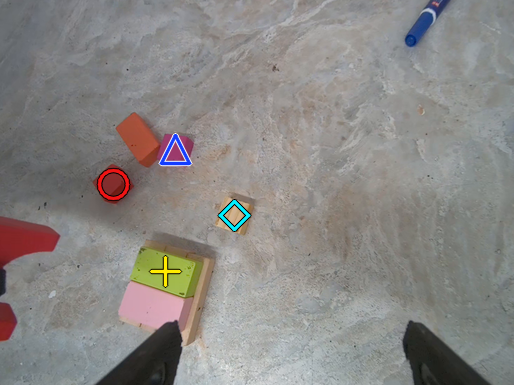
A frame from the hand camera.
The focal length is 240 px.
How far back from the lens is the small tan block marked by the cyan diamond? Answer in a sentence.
The camera is separated from the small tan block marked by the cyan diamond by 9.5 in.
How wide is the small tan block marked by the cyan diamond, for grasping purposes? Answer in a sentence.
In reality, the small tan block marked by the cyan diamond is 1.3 in wide.
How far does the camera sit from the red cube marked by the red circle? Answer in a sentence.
As far as I can tell, the red cube marked by the red circle is 10.5 in from the camera.
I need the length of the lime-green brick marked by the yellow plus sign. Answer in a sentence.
In real life, the lime-green brick marked by the yellow plus sign is about 2.5 in long.
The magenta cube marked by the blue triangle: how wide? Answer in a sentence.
The width across the magenta cube marked by the blue triangle works out to 1.3 in.
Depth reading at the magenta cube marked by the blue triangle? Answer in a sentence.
The magenta cube marked by the blue triangle has a depth from the camera of 10.5 in.
